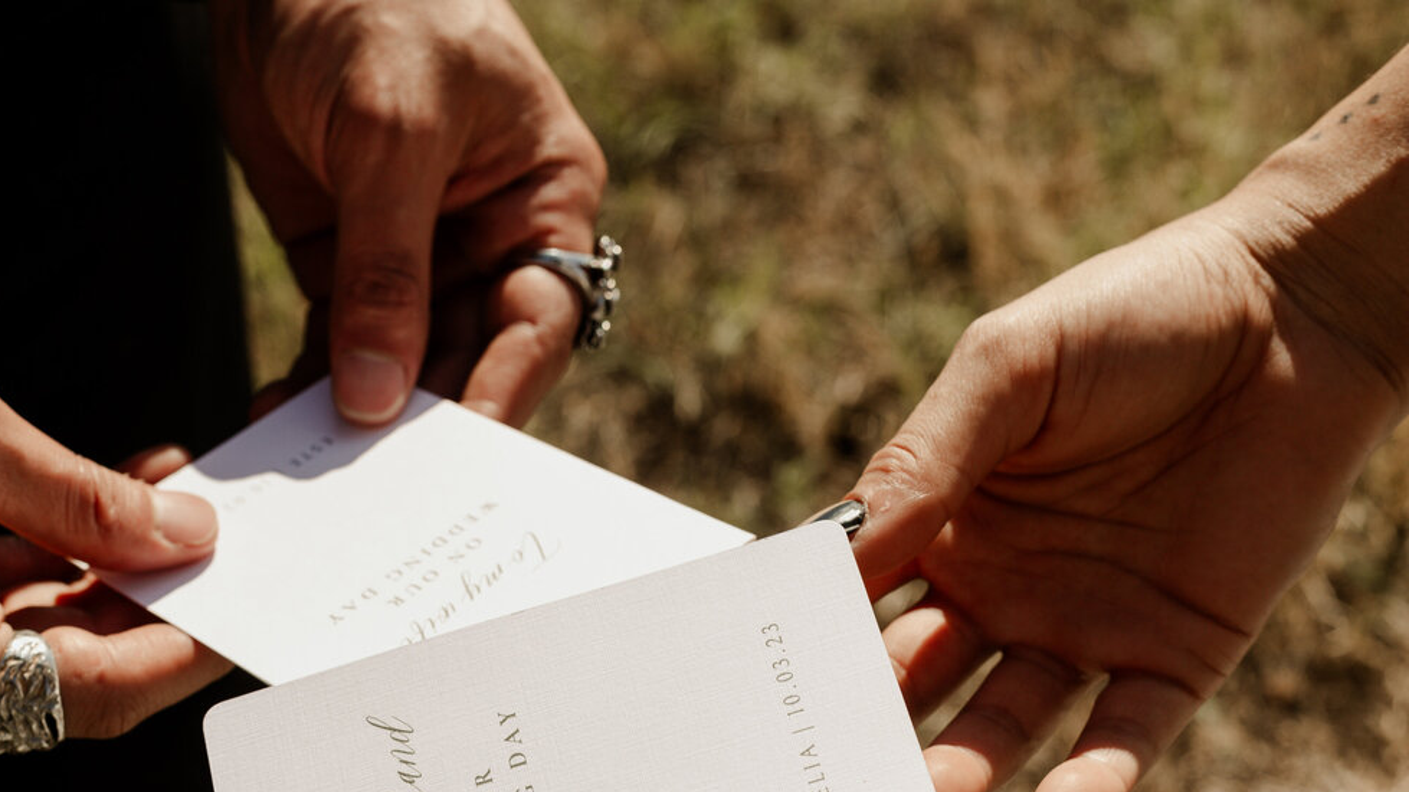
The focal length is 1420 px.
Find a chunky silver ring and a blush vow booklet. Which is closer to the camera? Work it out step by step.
Chunky silver ring: at (17, 702), depth ~ 29.1 cm
Blush vow booklet: at (400, 536), depth ~ 32.5 cm
Compare the depths: 29.1 < 32.5
Closer to the camera: chunky silver ring
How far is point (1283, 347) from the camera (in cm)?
33.1
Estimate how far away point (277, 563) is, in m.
0.32
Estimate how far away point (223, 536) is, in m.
0.33
